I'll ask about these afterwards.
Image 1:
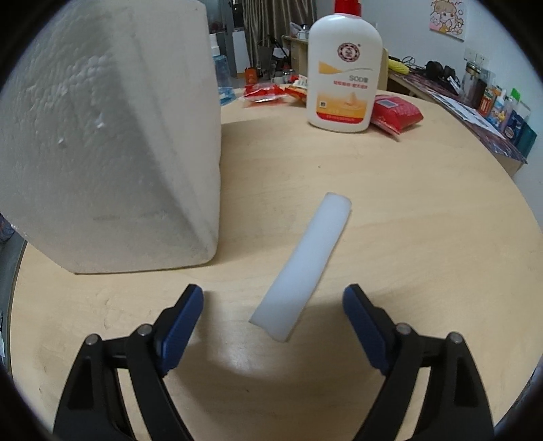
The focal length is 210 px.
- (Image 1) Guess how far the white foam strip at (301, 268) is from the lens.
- 0.123 m
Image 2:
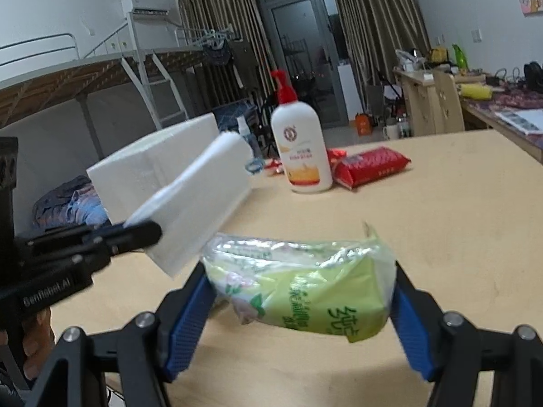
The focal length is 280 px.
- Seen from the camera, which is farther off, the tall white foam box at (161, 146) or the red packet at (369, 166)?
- the red packet
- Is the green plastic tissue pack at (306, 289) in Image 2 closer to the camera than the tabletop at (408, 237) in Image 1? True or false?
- true
